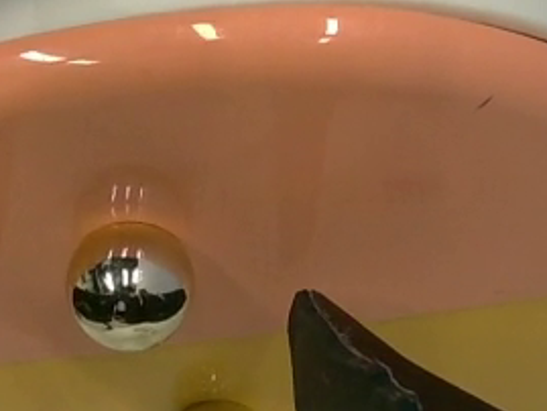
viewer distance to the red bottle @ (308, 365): No red bottle in view
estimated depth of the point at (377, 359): 109 mm
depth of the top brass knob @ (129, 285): 133 mm
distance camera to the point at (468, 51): 119 mm
